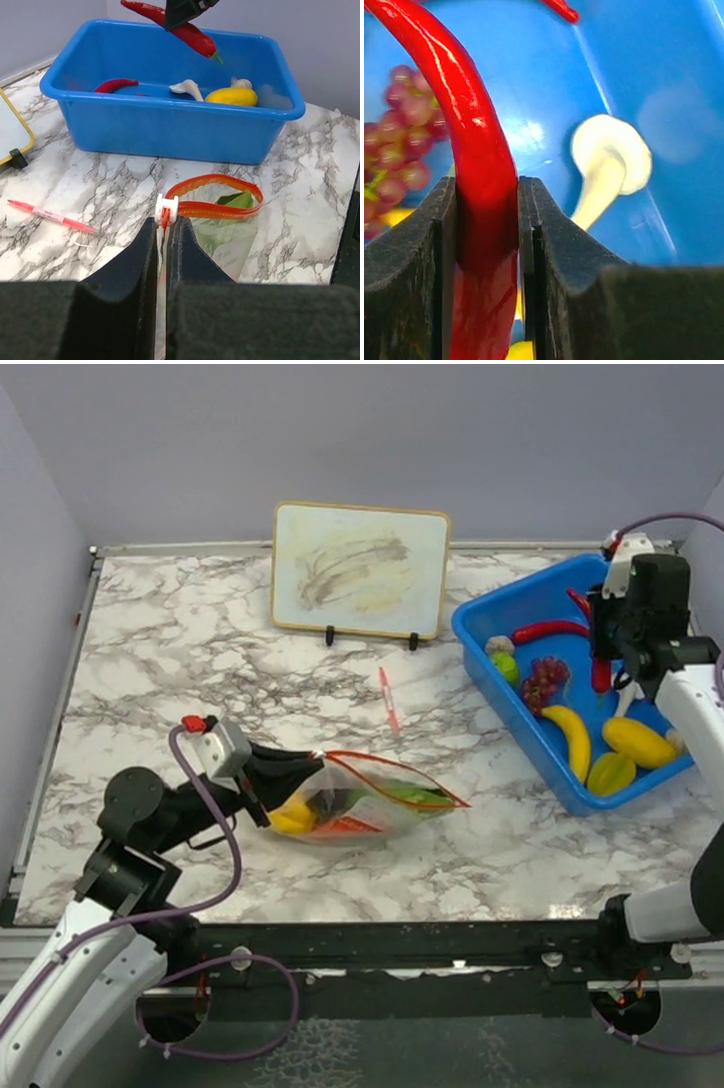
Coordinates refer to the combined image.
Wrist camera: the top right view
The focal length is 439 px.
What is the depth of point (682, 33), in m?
0.24
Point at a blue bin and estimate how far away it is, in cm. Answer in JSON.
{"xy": [716, 56], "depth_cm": 22.9}
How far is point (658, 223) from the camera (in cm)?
33.7
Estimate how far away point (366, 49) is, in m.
0.31
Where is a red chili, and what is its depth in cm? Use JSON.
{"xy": [456, 88], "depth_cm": 12.3}
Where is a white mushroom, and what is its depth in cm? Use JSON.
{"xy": [610, 157], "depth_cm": 30.5}
